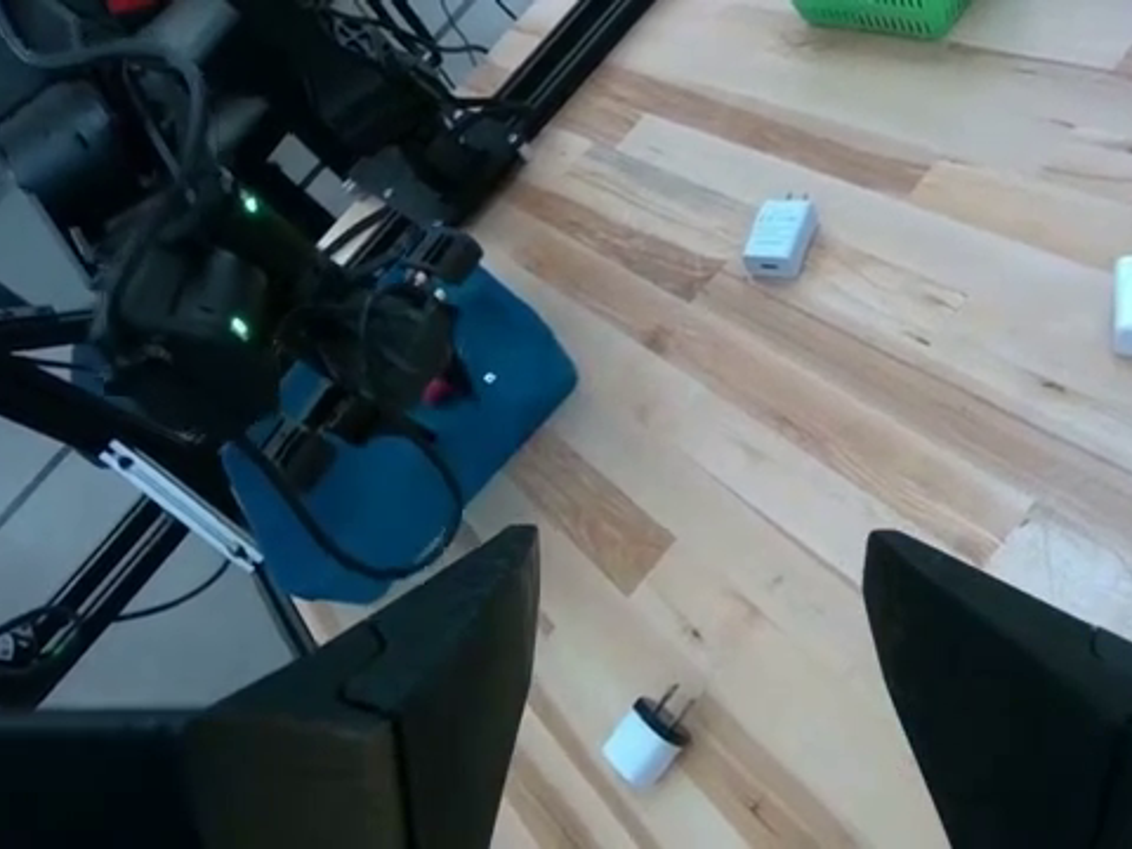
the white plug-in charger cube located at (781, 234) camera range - 0.506 metres
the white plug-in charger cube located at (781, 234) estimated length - 0.056 metres
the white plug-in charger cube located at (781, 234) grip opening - 0.038 metres
